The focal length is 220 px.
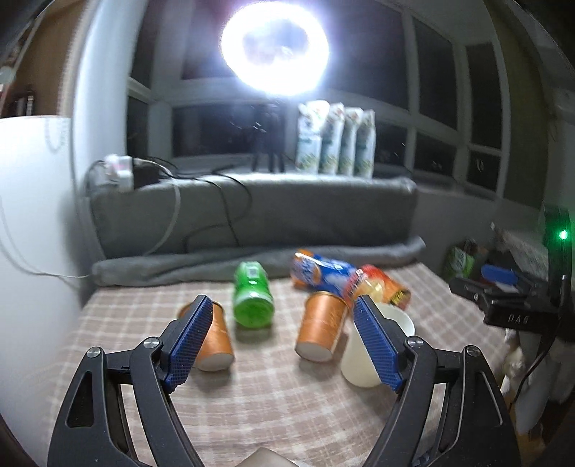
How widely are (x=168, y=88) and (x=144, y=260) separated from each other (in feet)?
3.230

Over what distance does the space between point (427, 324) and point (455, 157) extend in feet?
6.221

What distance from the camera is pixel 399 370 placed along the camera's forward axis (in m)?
0.060

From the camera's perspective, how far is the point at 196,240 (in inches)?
17.77

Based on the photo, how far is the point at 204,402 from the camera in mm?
201

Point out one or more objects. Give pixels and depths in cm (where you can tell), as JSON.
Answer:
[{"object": "red-orange bottle", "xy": [380, 287], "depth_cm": 31.9}, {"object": "blue-orange bottle", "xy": [319, 274], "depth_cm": 40.7}, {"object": "wall", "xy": [32, 223]}, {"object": "green bottle", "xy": [251, 294], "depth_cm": 31.6}]

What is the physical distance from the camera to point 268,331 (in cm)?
33.1

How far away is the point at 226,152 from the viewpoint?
3.711ft

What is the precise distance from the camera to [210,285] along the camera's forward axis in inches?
16.78

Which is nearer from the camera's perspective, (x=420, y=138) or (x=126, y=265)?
(x=126, y=265)

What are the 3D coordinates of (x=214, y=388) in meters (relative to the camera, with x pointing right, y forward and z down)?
(-0.087, 0.225, 0.189)

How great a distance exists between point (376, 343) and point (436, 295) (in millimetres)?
449

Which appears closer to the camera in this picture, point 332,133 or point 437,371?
point 437,371

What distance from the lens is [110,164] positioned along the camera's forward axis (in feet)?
1.068

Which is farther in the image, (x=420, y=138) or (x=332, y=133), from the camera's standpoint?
(x=420, y=138)

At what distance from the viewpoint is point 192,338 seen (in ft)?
0.275

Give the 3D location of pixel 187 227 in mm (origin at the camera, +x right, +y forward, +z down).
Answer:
(-201, 435, -25)

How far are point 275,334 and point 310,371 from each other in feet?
0.286
